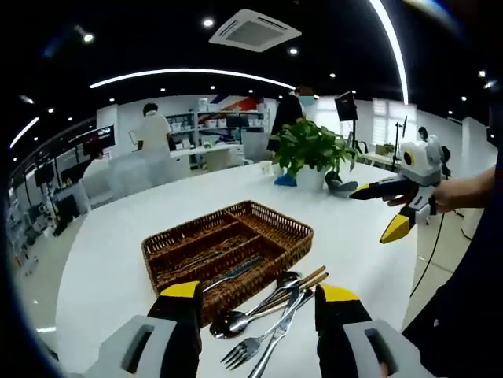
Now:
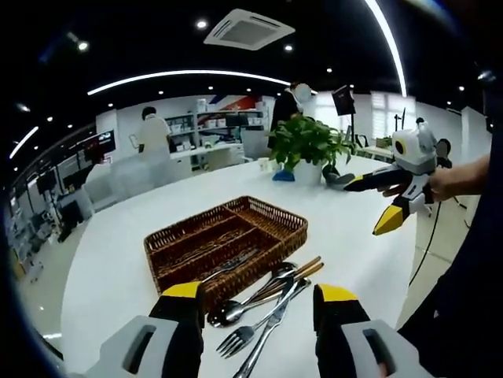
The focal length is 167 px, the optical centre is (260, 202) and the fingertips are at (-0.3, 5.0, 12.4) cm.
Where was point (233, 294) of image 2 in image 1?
[237, 304]
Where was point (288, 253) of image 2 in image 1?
[293, 262]
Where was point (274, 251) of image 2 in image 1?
[280, 261]
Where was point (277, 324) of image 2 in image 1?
[282, 336]
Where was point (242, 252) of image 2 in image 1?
[245, 260]
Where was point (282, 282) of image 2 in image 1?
[287, 292]
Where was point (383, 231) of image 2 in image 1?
[390, 239]
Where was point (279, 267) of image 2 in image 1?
[284, 276]
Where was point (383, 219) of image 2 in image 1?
[390, 228]
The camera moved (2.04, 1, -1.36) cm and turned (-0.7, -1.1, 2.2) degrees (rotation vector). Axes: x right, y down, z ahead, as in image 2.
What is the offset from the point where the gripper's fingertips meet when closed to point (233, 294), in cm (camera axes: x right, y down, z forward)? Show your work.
In image 1: (237, 304)
Lens distortion: too large to triangulate
Depth ≈ 26.6 cm
Right of the camera ≈ -4.8 cm
Down from the camera ≈ 16.7 cm
Offset = (right, down, depth) − fingertips = (-4.8, 16.7, 26.6) − (-0.3, 5.0, 12.4) = (-4.5, 11.7, 14.2) cm
Is that point where the fingertips would close? no
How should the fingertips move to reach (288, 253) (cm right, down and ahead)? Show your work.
In image 1: (293, 262)
Lens distortion: too large to triangulate
Depth ≈ 35.3 cm
Right of the camera ≈ 6.3 cm
Down from the camera ≈ 11.2 cm
Offset = (right, down, depth) − fingertips = (6.3, 11.2, 35.3) − (-0.3, 5.0, 12.4) = (6.6, 6.2, 22.9) cm
Is that point where the fingertips would close? no
